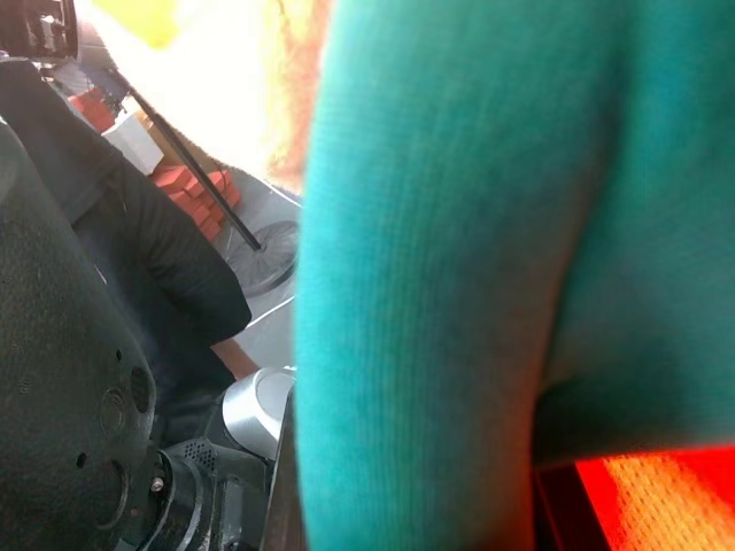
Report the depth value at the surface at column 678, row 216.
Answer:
Close to 2.4 in.
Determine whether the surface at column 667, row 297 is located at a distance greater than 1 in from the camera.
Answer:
Yep.
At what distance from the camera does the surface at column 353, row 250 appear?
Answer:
2.3 in or so.
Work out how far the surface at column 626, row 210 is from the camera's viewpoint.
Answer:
It's about 2.4 in away.
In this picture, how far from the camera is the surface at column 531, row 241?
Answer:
The surface at column 531, row 241 sits about 2.4 in away.
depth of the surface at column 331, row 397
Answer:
The camera is 2.4 in from the surface at column 331, row 397.
